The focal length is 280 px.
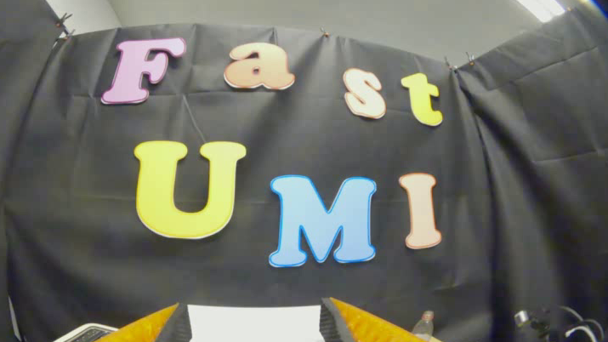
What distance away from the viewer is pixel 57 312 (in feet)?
1.551

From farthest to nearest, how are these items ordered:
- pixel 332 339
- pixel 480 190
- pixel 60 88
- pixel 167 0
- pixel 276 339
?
pixel 167 0
pixel 480 190
pixel 60 88
pixel 276 339
pixel 332 339

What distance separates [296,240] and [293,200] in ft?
0.452

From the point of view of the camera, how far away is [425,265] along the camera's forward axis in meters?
0.869

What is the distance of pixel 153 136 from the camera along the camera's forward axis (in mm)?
747

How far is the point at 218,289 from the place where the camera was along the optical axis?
68.0 cm

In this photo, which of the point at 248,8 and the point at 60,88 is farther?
the point at 248,8

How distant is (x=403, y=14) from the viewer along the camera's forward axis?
1.912 metres

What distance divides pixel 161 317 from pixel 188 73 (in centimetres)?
93.0

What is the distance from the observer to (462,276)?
856 millimetres

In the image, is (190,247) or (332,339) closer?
(332,339)

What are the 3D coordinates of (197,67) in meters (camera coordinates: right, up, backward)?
(-0.359, 0.428, -0.854)

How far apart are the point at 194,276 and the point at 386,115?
2.995 ft

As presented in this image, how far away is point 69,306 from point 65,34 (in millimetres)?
1298

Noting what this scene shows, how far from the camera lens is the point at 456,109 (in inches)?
44.36

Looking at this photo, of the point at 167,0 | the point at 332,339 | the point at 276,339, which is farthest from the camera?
the point at 167,0

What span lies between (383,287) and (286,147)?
0.623 meters

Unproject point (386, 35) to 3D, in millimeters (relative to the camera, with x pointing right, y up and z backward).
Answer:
(824, 1410, -2153)

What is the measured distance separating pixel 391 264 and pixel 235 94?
2.741 feet

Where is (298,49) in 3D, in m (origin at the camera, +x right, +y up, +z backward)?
(0.001, 0.537, -0.970)

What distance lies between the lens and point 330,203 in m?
0.852

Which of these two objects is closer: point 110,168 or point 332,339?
point 332,339

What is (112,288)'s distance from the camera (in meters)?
0.570
